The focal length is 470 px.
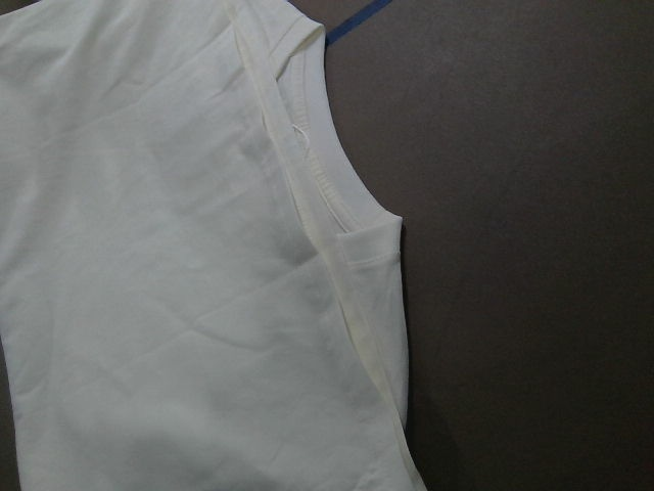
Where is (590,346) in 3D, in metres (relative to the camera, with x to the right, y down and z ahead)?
(0.133, 0.052, 0.239)

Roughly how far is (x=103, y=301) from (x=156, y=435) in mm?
116

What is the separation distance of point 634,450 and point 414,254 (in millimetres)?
145

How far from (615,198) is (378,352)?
15.4cm

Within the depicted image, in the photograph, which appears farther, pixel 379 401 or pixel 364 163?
pixel 364 163

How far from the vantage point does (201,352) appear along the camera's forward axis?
12.94 inches

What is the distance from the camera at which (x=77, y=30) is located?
47.2cm

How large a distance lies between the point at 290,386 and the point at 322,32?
247 mm

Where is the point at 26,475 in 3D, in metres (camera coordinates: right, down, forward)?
(-0.236, 0.181, 0.367)

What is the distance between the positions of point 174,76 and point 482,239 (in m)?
0.288

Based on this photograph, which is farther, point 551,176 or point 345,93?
point 345,93

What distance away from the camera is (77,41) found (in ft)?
1.533

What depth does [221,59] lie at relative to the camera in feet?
1.237

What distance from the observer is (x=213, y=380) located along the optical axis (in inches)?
12.61

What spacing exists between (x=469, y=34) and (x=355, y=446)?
0.867ft

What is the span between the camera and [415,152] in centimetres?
29.8

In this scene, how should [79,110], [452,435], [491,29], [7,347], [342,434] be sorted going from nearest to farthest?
[452,435] → [342,434] → [491,29] → [7,347] → [79,110]

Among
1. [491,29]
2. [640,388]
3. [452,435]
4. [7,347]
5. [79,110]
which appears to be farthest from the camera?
[79,110]

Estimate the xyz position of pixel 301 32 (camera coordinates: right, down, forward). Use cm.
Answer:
(-1.9, -15.4, 34.4)

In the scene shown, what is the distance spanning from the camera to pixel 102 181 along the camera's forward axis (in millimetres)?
405

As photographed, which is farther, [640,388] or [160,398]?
[160,398]

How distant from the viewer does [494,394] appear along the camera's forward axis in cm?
25.1

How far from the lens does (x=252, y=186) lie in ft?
1.113
